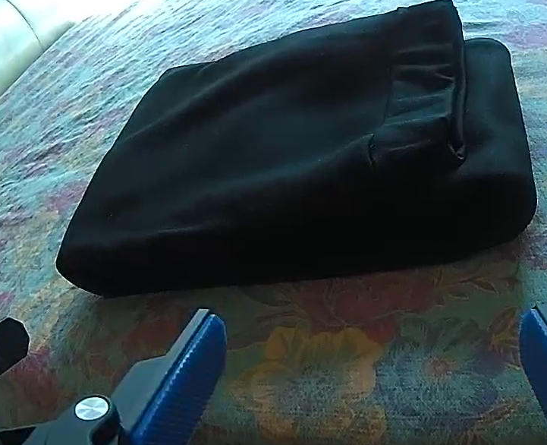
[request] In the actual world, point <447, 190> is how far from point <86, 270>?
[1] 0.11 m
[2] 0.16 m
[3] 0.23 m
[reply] [3] 0.23 m
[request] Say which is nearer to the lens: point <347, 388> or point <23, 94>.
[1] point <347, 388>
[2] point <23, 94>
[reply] [1] point <347, 388>
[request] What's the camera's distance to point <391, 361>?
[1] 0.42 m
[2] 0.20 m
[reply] [2] 0.20 m
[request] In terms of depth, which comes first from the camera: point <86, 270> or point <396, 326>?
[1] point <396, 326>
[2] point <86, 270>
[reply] [1] point <396, 326>
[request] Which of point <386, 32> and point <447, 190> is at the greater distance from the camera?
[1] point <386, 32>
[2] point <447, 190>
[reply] [1] point <386, 32>
